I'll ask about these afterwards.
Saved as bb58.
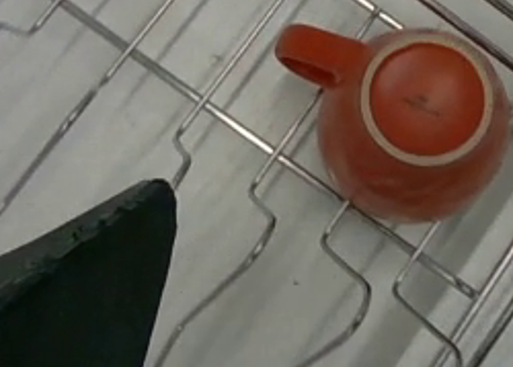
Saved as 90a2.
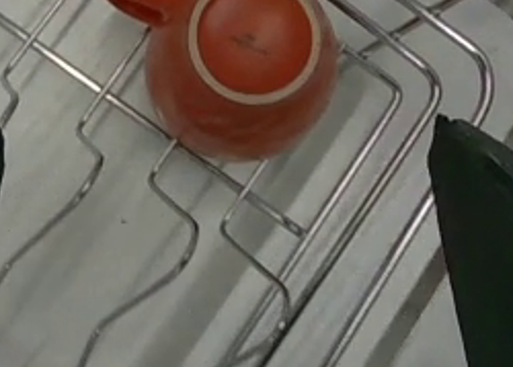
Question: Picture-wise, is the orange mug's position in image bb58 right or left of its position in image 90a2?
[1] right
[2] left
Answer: [1] right

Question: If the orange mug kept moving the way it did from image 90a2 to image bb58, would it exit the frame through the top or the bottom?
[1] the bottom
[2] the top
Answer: [1] the bottom

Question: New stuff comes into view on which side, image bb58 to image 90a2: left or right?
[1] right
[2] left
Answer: [1] right

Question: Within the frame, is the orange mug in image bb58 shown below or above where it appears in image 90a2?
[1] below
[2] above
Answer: [1] below

